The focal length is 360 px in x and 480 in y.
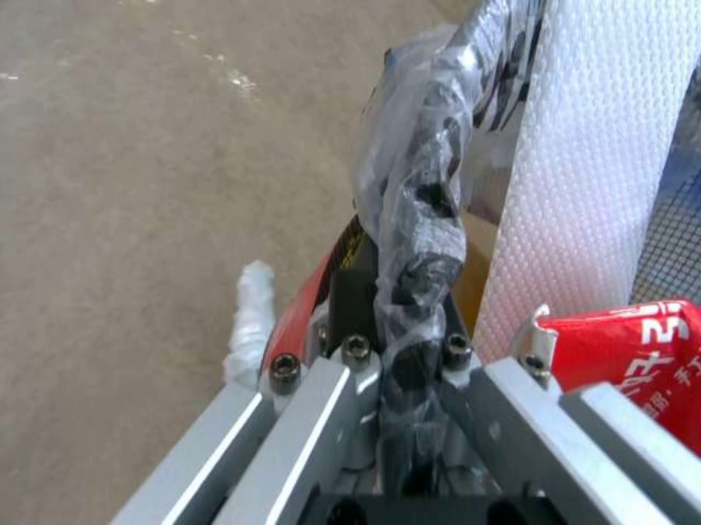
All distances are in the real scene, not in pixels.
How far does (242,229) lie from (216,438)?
0.483 meters

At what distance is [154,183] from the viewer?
1.655 feet

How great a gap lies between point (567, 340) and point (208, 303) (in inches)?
17.43

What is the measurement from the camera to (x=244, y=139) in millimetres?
589

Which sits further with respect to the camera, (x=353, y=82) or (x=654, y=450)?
(x=353, y=82)

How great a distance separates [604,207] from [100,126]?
0.598 m

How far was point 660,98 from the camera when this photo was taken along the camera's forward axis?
126 mm

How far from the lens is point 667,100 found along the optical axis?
128 millimetres

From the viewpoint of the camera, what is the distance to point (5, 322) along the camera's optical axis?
0.386 metres

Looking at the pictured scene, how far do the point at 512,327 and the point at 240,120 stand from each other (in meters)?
0.563

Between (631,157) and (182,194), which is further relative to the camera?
(182,194)

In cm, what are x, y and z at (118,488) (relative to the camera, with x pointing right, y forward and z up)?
(-24.5, 37.3, -18.0)

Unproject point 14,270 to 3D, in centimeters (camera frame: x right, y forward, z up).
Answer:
(-38.5, 40.5, -0.9)

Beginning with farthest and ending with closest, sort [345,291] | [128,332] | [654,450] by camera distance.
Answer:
[128,332], [345,291], [654,450]

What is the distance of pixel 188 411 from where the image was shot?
422 mm

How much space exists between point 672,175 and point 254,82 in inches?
24.33

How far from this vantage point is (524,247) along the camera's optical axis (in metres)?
0.126

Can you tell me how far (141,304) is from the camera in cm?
44.3

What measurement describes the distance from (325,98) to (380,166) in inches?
24.79

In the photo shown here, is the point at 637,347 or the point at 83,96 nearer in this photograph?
the point at 637,347

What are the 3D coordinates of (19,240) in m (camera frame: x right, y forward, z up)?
(-0.392, 0.417, 0.018)

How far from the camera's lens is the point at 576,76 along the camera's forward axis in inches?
4.44

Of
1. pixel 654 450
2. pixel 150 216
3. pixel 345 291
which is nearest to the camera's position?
pixel 654 450
